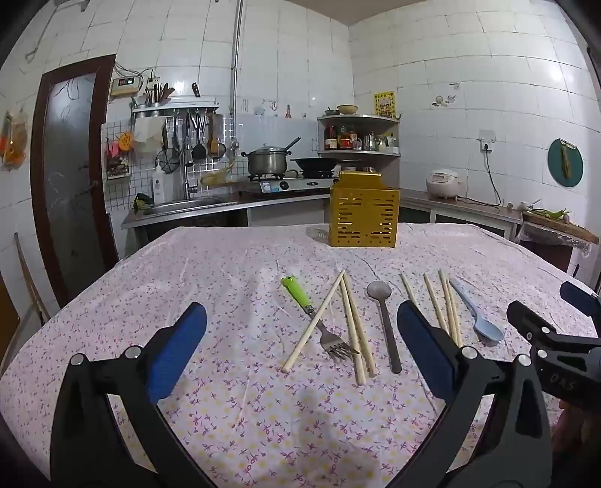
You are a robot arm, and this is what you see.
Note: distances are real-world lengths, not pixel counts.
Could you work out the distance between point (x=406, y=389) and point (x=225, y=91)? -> 183.5 cm.
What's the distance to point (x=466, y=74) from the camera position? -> 113.4 cm.
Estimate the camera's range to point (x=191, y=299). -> 29.7 cm.
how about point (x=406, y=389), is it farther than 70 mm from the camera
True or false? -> True.
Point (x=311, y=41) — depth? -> 165.3 cm.
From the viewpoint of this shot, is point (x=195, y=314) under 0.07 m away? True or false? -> False.
